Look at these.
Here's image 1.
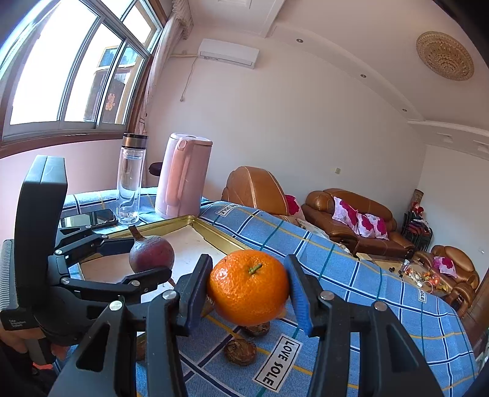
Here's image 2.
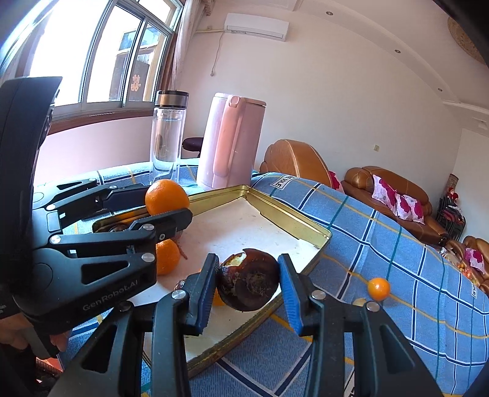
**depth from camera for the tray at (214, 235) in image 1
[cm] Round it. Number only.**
41

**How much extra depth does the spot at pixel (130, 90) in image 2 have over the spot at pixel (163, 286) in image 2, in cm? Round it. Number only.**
100

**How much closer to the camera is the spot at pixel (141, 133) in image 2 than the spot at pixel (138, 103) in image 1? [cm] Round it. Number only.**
26

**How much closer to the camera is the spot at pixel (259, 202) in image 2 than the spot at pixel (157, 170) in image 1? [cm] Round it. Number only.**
156

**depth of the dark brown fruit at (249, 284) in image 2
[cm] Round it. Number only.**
10

